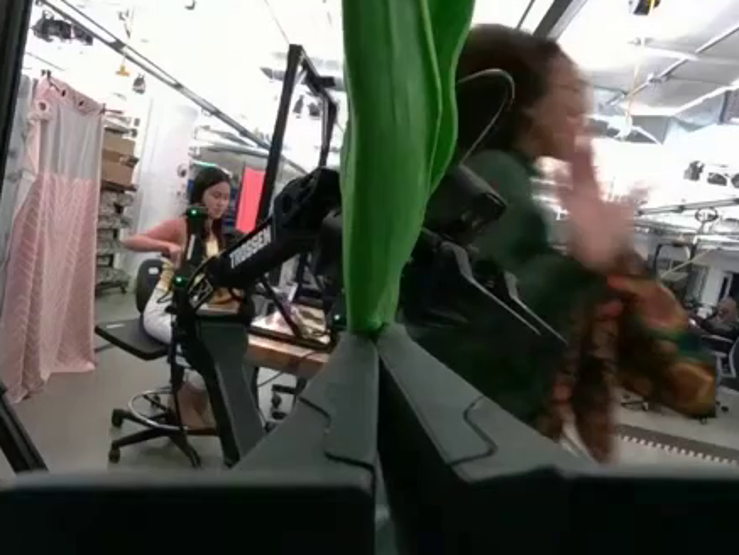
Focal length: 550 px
(1) How far is the green leaf @ x=398, y=115 from where the picture was taken?
A. 10 cm
B. 6 cm
Solution: A.
(2) the depth at pixel x=318, y=379?
A. 3 cm
B. 8 cm
C. 5 cm
Solution: B.
(3) Along the viewing direction, how far away is pixel x=709, y=63?
A. 283 cm
B. 399 cm
Solution: B.
(4) Depth of pixel x=83, y=364 from the viewer?
A. 335 cm
B. 2037 cm
C. 611 cm
D. 1116 cm
Solution: A.
(5) Which is closer: pixel x=73, y=252, pixel x=543, y=445?
A. pixel x=73, y=252
B. pixel x=543, y=445
Solution: B.
(6) Give me the range from the camera to pixel x=5, y=225.
A. 86 cm
B. 460 cm
C. 263 cm
D. 150 cm
Solution: C.
(7) Does pixel x=405, y=51 sit beyond the 5 cm mark from the camera?
A. Yes
B. No
Solution: A.
